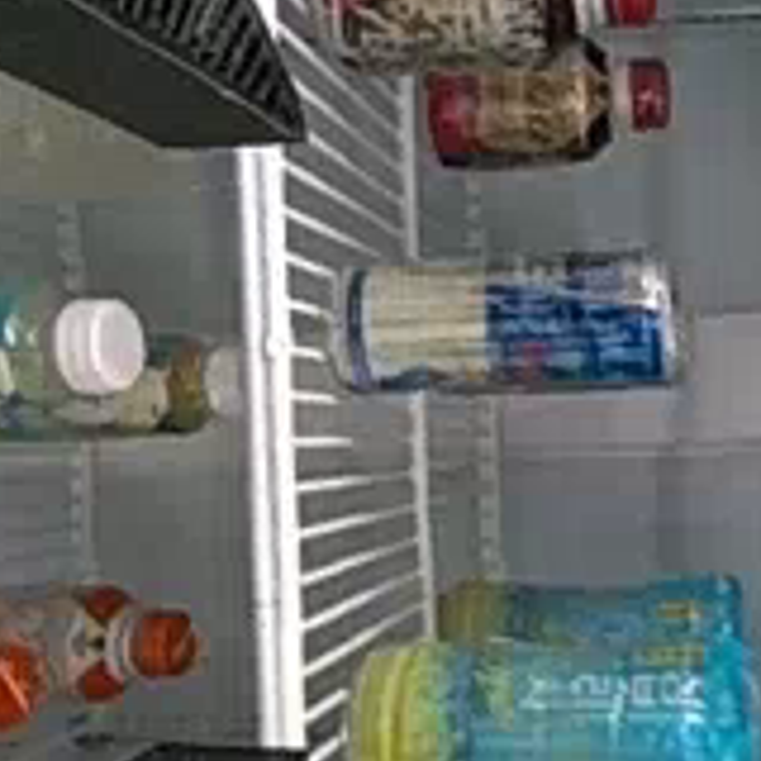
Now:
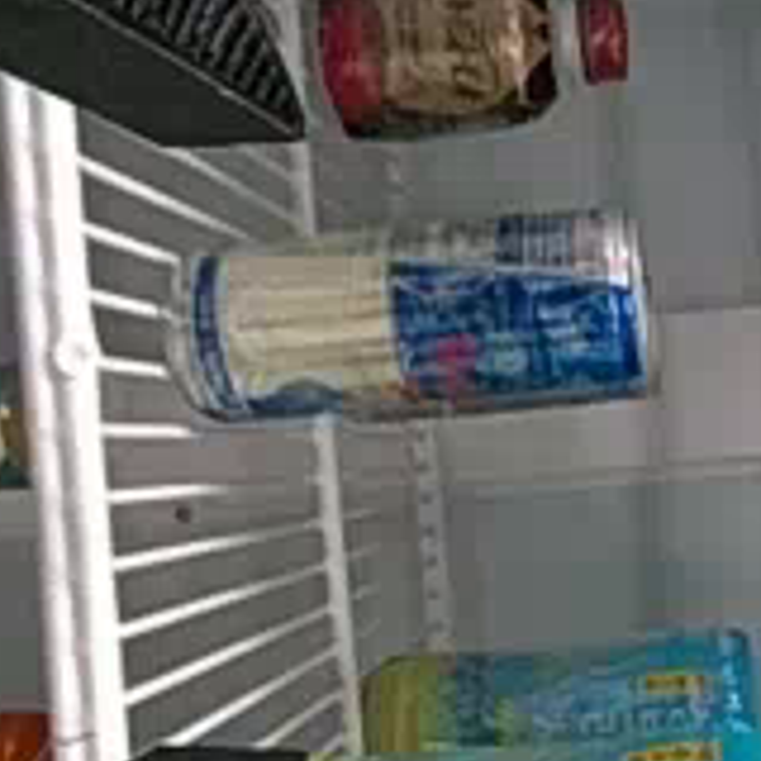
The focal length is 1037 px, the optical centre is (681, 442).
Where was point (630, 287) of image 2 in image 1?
[659, 309]
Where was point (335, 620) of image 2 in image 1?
[420, 549]
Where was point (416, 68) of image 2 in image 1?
[499, 117]
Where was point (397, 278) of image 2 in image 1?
[491, 295]
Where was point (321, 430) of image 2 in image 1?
[416, 402]
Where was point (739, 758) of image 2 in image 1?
[721, 657]
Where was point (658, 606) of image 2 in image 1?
[674, 557]
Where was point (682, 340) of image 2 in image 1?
[709, 339]
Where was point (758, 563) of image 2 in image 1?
out of view
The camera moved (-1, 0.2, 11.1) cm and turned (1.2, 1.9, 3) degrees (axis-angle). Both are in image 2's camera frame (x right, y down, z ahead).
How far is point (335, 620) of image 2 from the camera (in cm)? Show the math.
Match in image 1: (420, 549)
Lens distortion: small
With the camera's turn undone = (420, 549) rotated by (-1.2, -1.9, -3) degrees = (389, 587)
Shift in x = 389 - 335 = 54 px
Pixels from centre = 389 - 681 = -292 px
Depth = (focal length · move right - pixels from centre · move ahead) / shift = (1037 · (-1) - (-292) · 11.1) / 54 = (-1037 - (-3241.2)) / 54 = 2204.2 / 54 = 40.8 cm
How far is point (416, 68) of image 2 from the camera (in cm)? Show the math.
Match in image 1: (499, 117)
Lens distortion: small
With the camera's turn undone = (499, 117) rotated by (-1.2, -1.9, -3) degrees = (448, 149)
Shift in y = 149 - 68 = 81 px
Pixels from centre = 149 - 442 = -293 px
Depth = (focal length · move down - pixels from centre · move ahead) / shift = (1037 · 0.2 - (-293) · 11.1) / 81 = (207.4 - (-3252.3)) / 81 = 3459.7 / 81 = 42.7 cm
